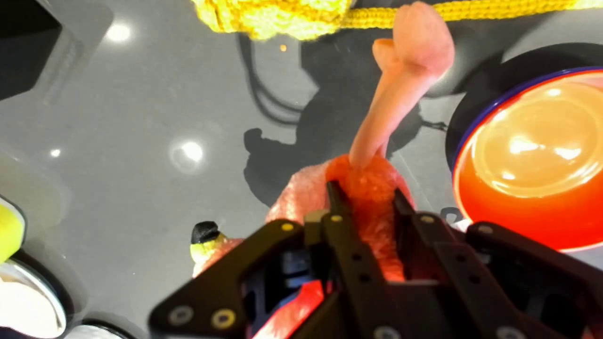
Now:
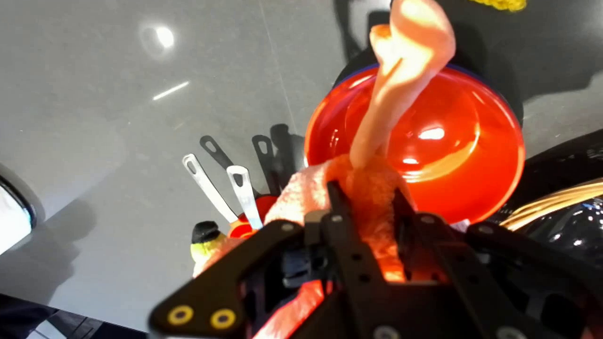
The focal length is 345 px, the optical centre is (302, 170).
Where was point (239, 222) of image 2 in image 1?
hidden
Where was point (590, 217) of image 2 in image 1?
out of view
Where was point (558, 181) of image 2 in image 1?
out of view
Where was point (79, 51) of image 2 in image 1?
[189, 183]
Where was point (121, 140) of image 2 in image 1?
hidden
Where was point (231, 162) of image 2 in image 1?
hidden
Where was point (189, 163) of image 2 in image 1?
hidden
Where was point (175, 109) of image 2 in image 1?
hidden
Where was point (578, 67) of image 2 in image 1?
out of view
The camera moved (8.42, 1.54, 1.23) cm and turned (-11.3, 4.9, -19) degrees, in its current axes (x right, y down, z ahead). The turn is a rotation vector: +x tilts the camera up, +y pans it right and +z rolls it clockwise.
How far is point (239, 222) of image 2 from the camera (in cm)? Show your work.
Match in image 1: hidden, so can't triangulate
Estimated depth: about 33.7 cm
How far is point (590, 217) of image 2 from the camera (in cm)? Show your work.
Match in image 1: out of view, so can't triangulate
Estimated depth: about 23.6 cm
